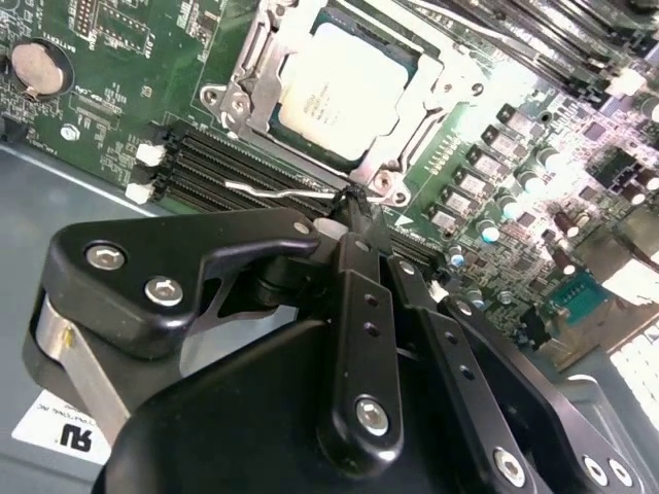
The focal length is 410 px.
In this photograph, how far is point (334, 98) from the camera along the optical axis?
16.2 centimetres

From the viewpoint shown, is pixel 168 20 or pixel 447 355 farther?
pixel 168 20

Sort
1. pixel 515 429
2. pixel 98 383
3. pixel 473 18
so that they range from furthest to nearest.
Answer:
pixel 473 18 > pixel 515 429 > pixel 98 383

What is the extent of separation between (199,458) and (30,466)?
0.275 feet

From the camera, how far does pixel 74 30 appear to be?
0.162 m

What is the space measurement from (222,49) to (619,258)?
0.190 m

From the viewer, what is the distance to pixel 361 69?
156 millimetres

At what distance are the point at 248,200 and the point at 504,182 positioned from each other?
12.0cm

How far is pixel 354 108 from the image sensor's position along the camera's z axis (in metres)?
0.164

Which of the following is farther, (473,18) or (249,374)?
(473,18)

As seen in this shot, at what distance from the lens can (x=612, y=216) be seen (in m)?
0.192

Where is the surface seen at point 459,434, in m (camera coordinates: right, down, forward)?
(0.023, 0.033, 0.071)

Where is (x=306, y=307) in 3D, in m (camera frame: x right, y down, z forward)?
(-0.006, 0.018, 0.116)

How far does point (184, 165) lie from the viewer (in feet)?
0.614

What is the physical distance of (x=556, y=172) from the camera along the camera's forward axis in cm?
18.0

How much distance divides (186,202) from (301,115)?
73 millimetres

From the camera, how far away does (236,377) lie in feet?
0.226
